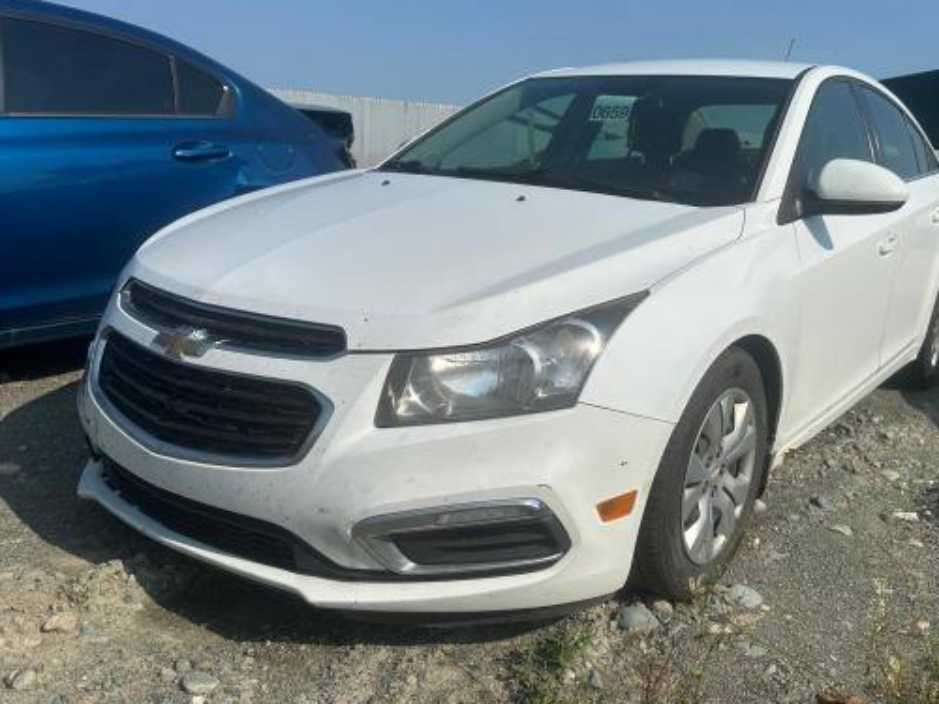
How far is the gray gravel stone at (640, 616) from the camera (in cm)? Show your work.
Opposite edges: (616, 620), (659, 620)
True span ~ 11.4 cm
Apparent span = 659 - 616 = 43 px
Focal length ~ 980 px
Depth = focal length * true span / apparent span = 980 * 11.4 / 43 = 259.8 cm
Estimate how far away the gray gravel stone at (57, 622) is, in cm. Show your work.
Opposite edges: (43, 622), (78, 622)
True span ~ 8.7 cm
Apparent span = 78 - 43 = 35 px
Depth = focal length * true span / apparent span = 980 * 8.7 / 35 = 243.6 cm
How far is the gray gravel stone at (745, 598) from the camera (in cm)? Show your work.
Opposite edges: (726, 590), (763, 606)
True span ~ 11.6 cm
Apparent span = sqrt((763 - 726)**2 + (606 - 590)**2) = 40 px
Depth = focal length * true span / apparent span = 980 * 11.6 / 40 = 284.2 cm
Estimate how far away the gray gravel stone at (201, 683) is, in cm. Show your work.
Opposite edges: (180, 680), (218, 686)
True span ~ 8.9 cm
Apparent span = sqrt((218 - 180)**2 + (686 - 680)**2) = 38 px
Depth = focal length * true span / apparent span = 980 * 8.9 / 38 = 229.5 cm
